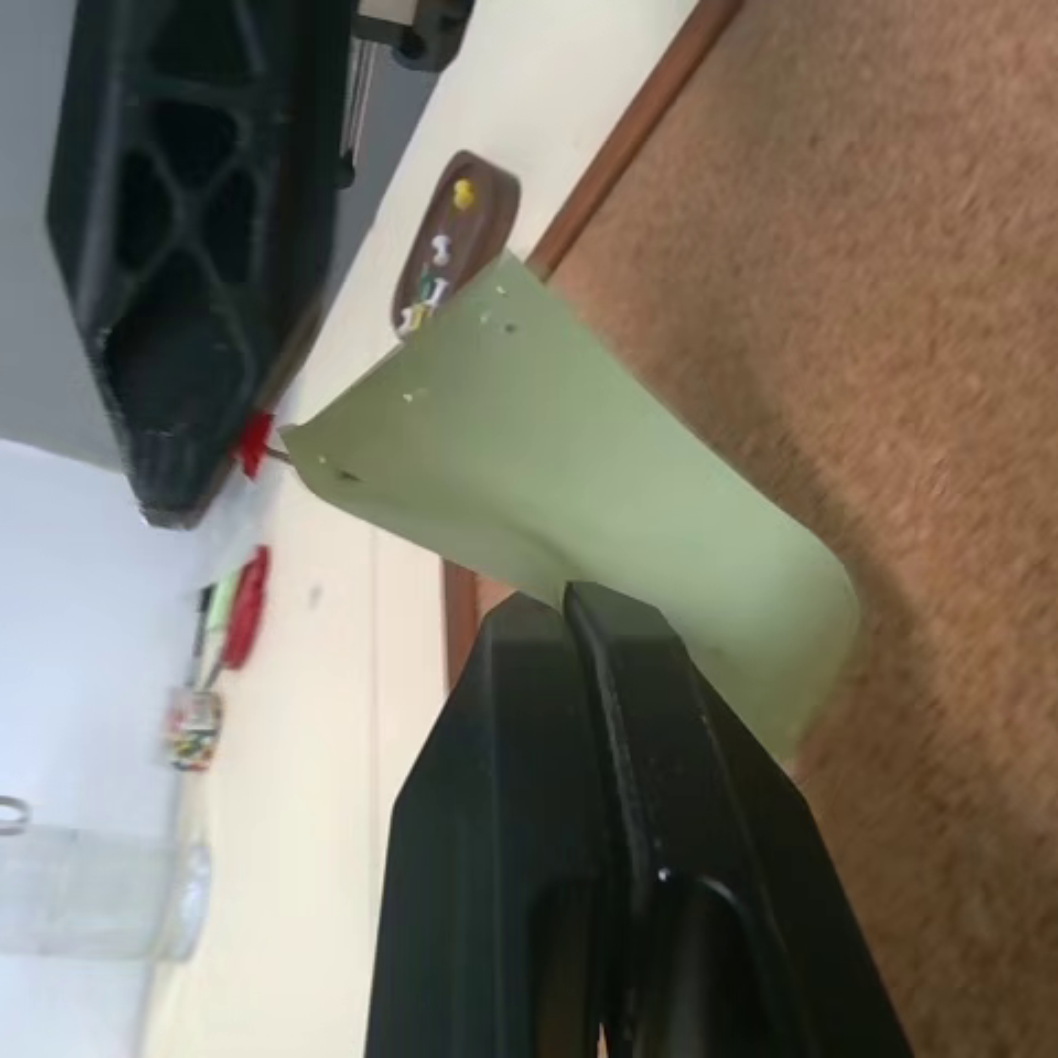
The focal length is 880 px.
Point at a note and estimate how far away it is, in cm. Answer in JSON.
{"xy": [558, 474], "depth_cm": 12.5}
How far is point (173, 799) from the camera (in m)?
0.70
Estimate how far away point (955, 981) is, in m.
0.11
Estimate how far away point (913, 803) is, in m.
0.12
